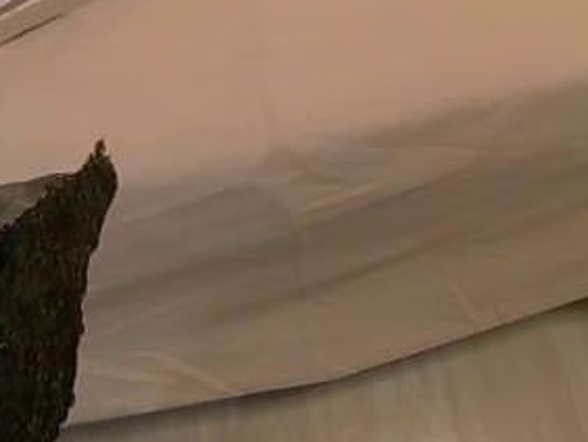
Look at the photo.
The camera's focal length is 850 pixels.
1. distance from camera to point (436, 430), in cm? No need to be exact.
That's 72 centimetres.
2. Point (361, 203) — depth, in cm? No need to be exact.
Its depth is about 40 centimetres.
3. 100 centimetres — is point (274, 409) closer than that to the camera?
Yes.
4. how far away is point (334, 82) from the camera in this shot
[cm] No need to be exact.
37 centimetres from the camera.
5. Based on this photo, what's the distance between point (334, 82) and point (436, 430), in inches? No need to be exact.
Somewhere around 17 inches.
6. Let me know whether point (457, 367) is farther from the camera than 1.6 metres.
No.
